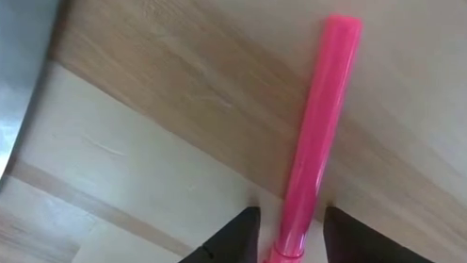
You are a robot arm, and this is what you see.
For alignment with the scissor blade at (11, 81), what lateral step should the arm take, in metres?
left: 0.072 metres

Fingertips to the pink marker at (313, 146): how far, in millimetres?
roughly 36 millimetres

